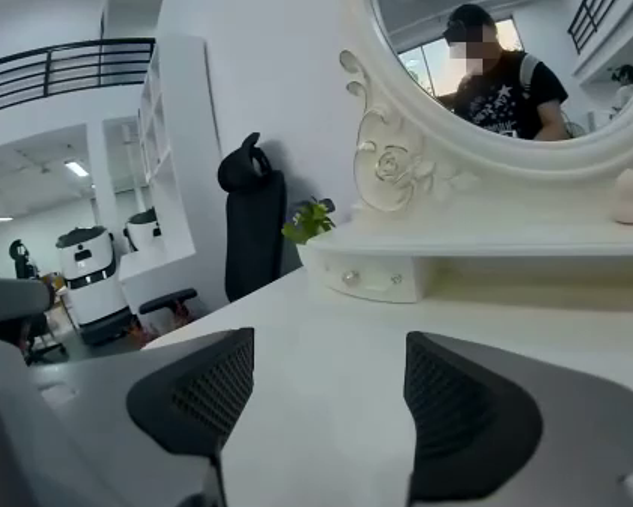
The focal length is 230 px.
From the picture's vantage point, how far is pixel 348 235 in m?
0.36

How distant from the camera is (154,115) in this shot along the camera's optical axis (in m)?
0.99

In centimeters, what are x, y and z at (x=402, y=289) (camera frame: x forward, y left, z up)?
(29.4, -11.4, -5.0)

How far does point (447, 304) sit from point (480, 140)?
223mm

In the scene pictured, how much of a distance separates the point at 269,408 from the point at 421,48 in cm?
51.5

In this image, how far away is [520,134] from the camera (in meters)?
0.21

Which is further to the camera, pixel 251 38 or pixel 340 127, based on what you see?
pixel 251 38

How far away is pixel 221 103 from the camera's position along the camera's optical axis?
0.89 m

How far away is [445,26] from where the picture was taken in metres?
0.21

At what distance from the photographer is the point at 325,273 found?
0.39 m

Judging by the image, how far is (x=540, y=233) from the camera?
194mm

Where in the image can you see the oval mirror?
[514, 9]

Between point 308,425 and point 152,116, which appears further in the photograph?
point 152,116

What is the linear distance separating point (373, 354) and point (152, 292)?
1.00 m

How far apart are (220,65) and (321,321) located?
1.18 meters

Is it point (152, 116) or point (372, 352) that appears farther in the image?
point (152, 116)

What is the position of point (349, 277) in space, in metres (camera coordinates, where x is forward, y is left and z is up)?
(0.339, -0.049, -0.037)

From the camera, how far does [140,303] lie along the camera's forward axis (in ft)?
2.77
